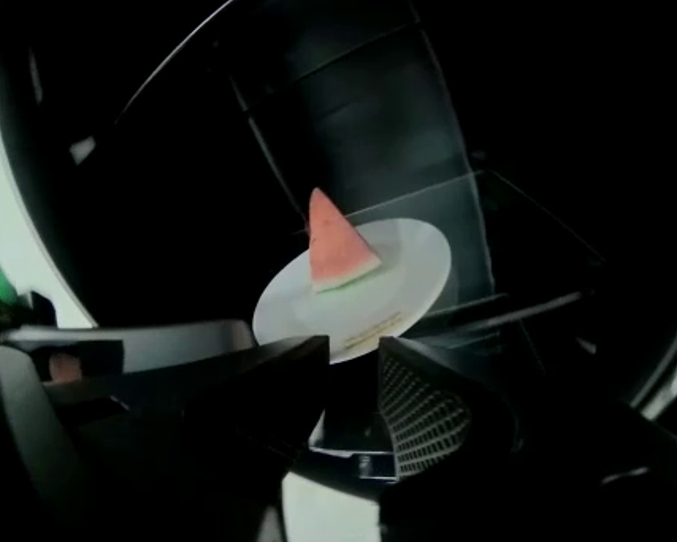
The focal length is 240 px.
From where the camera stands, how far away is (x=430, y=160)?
296mm

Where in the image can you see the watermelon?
(335, 244)

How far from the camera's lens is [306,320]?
168 mm

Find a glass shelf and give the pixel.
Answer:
(501, 216)

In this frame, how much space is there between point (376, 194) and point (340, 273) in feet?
0.697

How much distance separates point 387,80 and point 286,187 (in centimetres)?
22.0

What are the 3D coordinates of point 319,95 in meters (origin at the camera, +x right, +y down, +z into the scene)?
(-0.030, -0.237, 0.272)

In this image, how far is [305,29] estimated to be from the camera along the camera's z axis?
8.53 inches

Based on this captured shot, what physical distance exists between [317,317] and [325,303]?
0.038 feet

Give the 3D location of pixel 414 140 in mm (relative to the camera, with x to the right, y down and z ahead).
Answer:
(104, -176, 284)

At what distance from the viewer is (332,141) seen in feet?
1.010

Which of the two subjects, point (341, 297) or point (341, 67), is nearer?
point (341, 297)

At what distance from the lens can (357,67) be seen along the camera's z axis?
9.49 inches

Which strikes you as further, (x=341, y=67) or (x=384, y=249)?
(x=341, y=67)

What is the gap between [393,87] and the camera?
249mm

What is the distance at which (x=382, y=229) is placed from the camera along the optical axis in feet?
0.631

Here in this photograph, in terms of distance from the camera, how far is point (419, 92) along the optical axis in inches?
9.66

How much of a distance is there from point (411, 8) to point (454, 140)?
18.5 cm

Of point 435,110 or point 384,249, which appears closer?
point 384,249

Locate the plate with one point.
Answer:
(397, 262)
